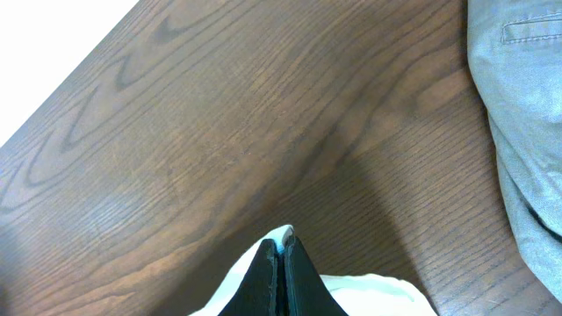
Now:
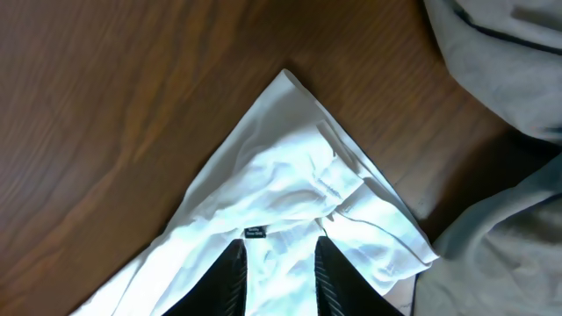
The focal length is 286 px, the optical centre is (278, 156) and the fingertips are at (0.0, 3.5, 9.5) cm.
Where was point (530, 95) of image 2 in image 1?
out of view
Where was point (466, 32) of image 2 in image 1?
[539, 233]
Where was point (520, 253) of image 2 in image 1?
out of view
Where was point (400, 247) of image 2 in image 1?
out of view
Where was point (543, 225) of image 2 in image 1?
out of view
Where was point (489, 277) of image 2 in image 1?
out of view
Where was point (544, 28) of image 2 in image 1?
out of view
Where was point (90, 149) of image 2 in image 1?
[187, 217]
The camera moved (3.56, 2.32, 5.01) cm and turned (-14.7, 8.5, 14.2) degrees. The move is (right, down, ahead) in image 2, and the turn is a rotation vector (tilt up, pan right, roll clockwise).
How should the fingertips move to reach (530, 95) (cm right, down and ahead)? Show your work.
Match in image 1: out of view, so can't triangulate
Depth by eye ≈ 12.5 cm
Right of the camera ≈ 11.2 cm
Down from the camera ≈ -2.7 cm
Offset = (right, down, depth) - fingertips = (11.2, -2.7, 12.5) - (0.0, 3.5, 9.5) = (11.2, -6.2, 3.0) cm
Would closing now pinch that exact spot? no
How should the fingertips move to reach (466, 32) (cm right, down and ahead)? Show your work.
Match in image 1: (539, 233)
Lens distortion: small
With the camera's turn undone = (539, 233) rotated by (14.7, -8.5, -14.2) degrees = (470, 101)
Disparity in y = 101 - 32 = 69 px
Pixels from centre = 101 - 156 = -55 px
Depth = (focal length · move down - pixels from centre · move ahead) / disparity = (286 · 2.32 - (-55) · 5.01) / 69 = (663.52 - (-275.55)) / 69 = 939.07 / 69 = 13.6 cm
Right of the camera ≈ 9.1 cm
Down from the camera ≈ -6.0 cm
Offset = (right, down, depth) - fingertips = (9.1, -6.0, 13.6) - (0.0, 3.5, 9.5) = (9.1, -9.5, 4.1) cm
Would closing now pinch that exact spot? no
